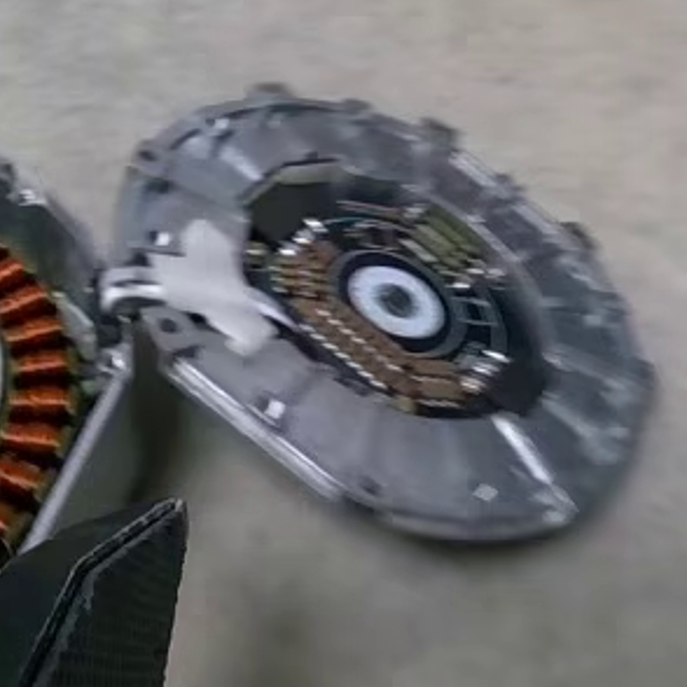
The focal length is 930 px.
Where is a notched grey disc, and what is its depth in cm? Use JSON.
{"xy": [358, 293], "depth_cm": 14.3}
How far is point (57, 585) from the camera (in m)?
0.074
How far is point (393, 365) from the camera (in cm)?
13.7
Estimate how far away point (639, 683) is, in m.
0.126
